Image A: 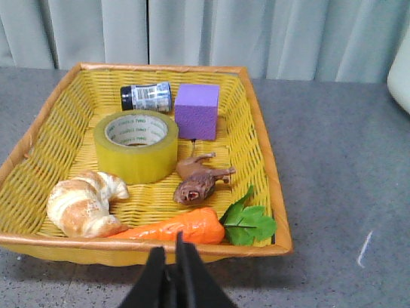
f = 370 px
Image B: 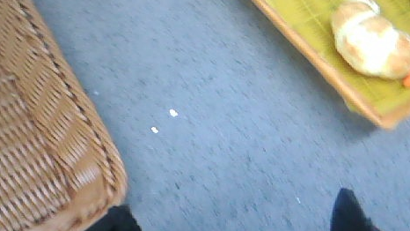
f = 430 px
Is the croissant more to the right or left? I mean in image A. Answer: Left.
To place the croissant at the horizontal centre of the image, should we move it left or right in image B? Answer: Left.
